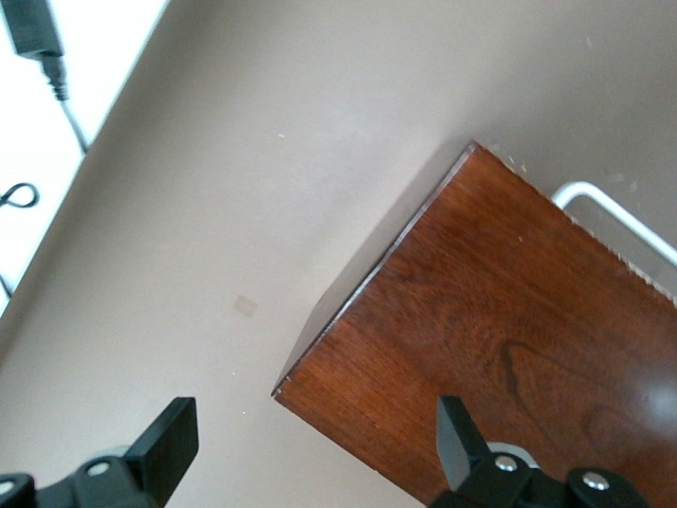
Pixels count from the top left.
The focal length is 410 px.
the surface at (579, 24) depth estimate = 43.2 cm.
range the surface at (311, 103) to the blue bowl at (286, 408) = Not in view.
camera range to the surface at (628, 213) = 47.2 cm.
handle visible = Yes.
